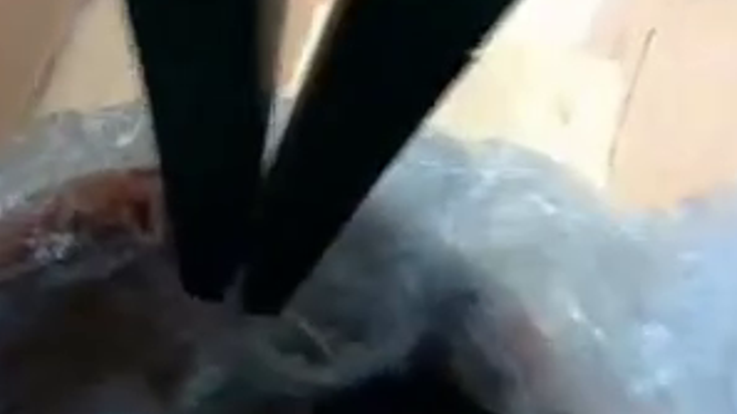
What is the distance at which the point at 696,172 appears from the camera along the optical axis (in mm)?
233

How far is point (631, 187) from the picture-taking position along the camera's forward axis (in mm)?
228

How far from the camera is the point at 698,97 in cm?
24.6

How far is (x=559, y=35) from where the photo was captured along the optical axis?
252 mm

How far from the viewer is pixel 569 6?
0.844ft

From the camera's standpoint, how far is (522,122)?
0.770 feet

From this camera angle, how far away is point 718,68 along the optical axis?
0.252 metres
